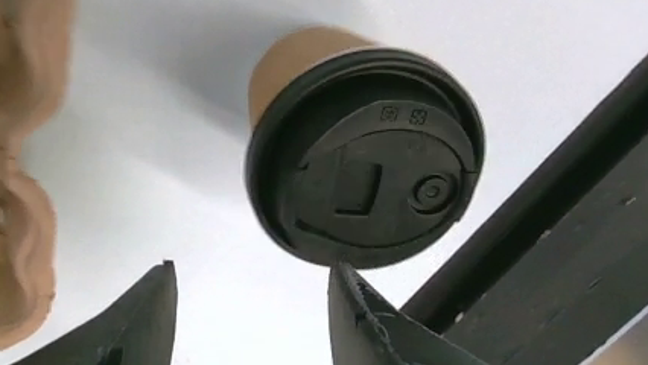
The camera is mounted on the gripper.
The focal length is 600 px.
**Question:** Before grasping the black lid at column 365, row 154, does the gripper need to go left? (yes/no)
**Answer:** no

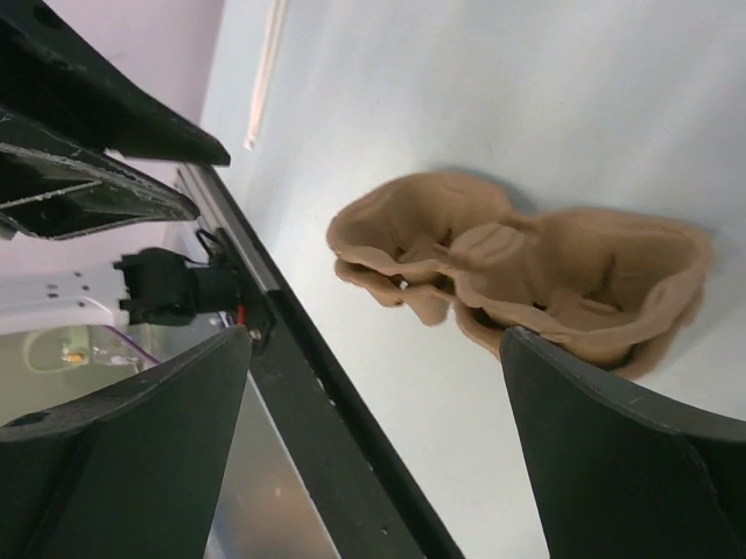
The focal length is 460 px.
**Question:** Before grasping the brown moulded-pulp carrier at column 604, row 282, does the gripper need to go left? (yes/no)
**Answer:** no

